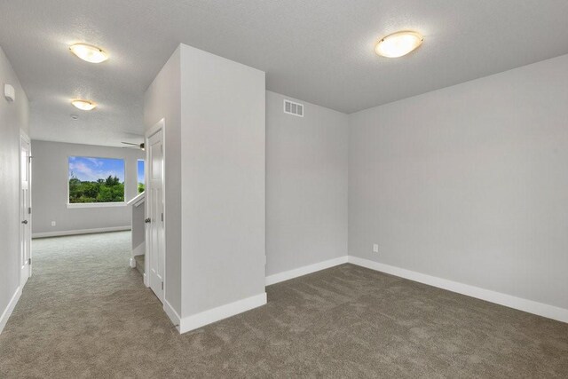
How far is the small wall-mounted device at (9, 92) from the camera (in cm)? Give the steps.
Endpoints: (9, 84), (10, 101)
Physical size ~ 18.2 cm
Size in the image = sqrt((10 - 9)**2 + (101 - 84)**2) = 17 px
Focal length ~ 260 px
Distance from the camera = focal length * physical size / size in the image = 260 * 18.2 / 17 = 278.4 cm
